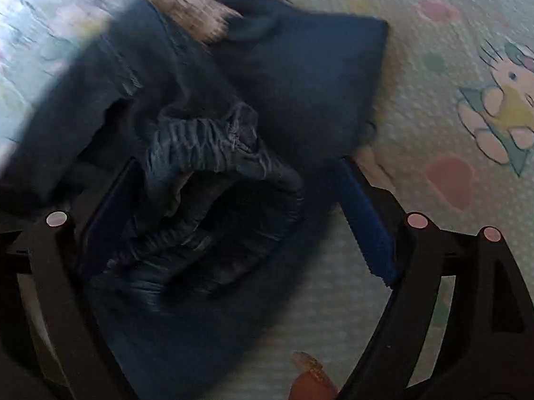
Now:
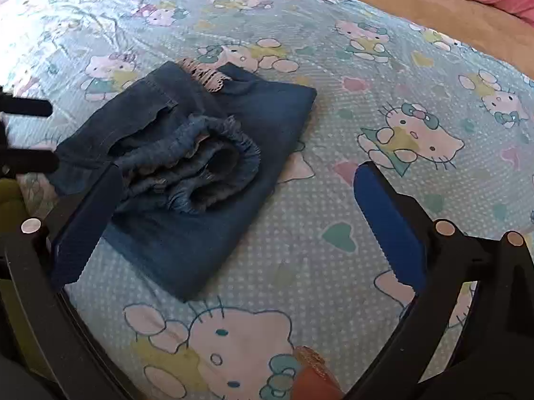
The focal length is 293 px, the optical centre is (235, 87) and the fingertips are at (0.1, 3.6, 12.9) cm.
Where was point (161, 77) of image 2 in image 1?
[125, 27]
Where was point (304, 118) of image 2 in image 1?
[373, 77]
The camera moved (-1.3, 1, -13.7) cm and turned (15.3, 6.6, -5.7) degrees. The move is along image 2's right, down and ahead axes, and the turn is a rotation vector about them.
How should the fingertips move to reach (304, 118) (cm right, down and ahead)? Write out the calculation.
In image 1: (373, 77)
Lens distortion: significant, but it mostly cancels in the depth
Corrected for the turn = (373, 77) rotated by (-15.3, -6.6, 5.7) degrees = (334, 167)
Shift in y = 167 − 118 = 49 px
Pixels from centre = 167 − 87 = 80 px
Depth = (focal length × move down − pixels from centre × move ahead) / shift = (293 × 1 − 80 × (-13.7)) / 49 = (293 − (-1096)) / 49 = 1389 / 49 = 28.3 cm
Right of the camera ≈ 6.9 cm
Down from the camera ≈ 3.1 cm
From the fingertips = (right, down, depth) − fingertips = (6.9, 3.1, 28.3) − (0.1, 3.6, 12.9) = (6.8, -0.5, 15.4) cm
Between the fingers? no
